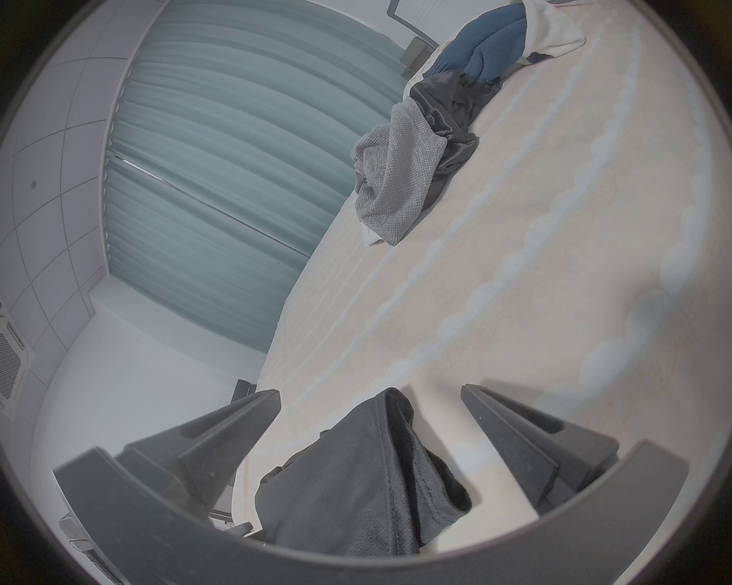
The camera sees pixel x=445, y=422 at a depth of 9.8 cm.
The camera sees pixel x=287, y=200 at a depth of 131.2 cm.
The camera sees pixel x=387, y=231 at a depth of 24.1 cm.
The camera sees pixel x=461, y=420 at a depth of 9.1 cm.
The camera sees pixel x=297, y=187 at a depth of 126.6 cm.
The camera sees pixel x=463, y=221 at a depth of 15.9 cm.
